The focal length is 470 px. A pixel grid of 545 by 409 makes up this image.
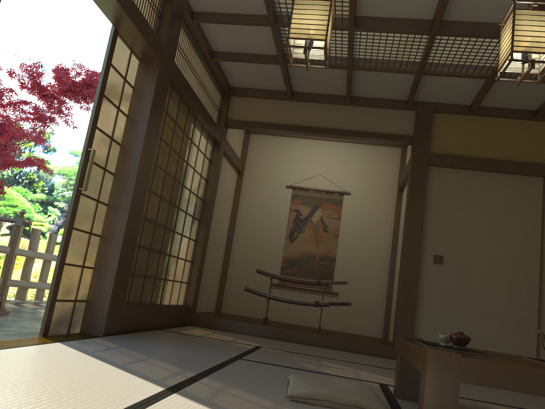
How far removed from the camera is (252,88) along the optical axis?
5.98m

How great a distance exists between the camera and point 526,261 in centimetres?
517

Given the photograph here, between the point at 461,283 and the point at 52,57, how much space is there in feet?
30.4

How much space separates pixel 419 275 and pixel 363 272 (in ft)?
4.81

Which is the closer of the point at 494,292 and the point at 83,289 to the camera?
the point at 83,289

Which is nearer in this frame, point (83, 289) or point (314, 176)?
point (83, 289)

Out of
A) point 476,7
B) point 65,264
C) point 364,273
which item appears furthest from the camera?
point 364,273

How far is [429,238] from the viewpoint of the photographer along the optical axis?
537 cm

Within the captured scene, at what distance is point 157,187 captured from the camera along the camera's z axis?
4.37 metres

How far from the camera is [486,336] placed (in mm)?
5072

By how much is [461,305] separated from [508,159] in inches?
69.4

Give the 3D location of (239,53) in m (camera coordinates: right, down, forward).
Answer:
(-0.36, -1.64, 5.15)

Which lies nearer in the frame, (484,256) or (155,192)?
(155,192)

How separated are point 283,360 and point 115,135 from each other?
7.18 feet

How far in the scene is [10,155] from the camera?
6.55 m

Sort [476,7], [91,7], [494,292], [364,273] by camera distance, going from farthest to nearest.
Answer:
1. [91,7]
2. [364,273]
3. [494,292]
4. [476,7]

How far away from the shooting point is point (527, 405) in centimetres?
321

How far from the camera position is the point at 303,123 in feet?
19.2

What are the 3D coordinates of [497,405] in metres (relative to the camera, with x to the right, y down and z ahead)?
(1.45, 1.29, 3.03)

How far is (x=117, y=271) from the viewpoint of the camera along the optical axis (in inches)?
141

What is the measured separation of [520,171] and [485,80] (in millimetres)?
1140

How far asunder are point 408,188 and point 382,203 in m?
1.39

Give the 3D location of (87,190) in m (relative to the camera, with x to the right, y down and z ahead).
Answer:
(-1.34, -0.10, 3.42)
